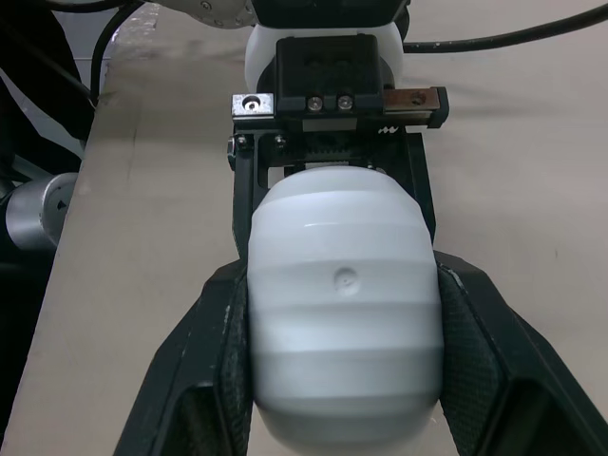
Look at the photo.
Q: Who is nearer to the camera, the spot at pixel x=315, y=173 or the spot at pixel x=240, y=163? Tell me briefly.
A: the spot at pixel x=315, y=173
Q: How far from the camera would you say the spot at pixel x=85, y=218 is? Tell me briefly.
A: 21 cm.
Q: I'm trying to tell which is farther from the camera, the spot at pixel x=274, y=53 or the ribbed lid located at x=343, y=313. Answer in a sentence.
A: The spot at pixel x=274, y=53 sits farther back.
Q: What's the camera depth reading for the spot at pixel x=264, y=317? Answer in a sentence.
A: The spot at pixel x=264, y=317 sits about 8 cm away.
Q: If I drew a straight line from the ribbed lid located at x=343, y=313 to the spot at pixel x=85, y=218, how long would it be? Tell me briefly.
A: About 19 cm, straight-line.
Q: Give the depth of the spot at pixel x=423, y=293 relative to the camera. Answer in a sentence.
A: That's 8 cm.
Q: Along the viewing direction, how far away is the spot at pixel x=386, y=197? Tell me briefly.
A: Looks like 8 cm.
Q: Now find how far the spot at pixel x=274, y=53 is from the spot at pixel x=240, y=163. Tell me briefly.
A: About 4 cm apart.
